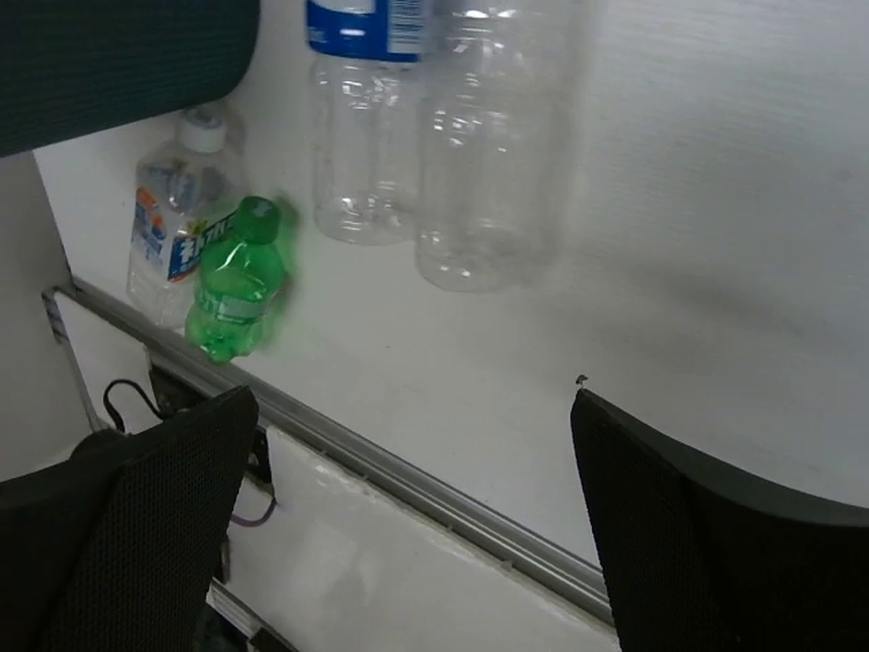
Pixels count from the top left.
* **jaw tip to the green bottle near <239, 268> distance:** 29 cm
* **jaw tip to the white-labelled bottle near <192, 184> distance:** 31 cm
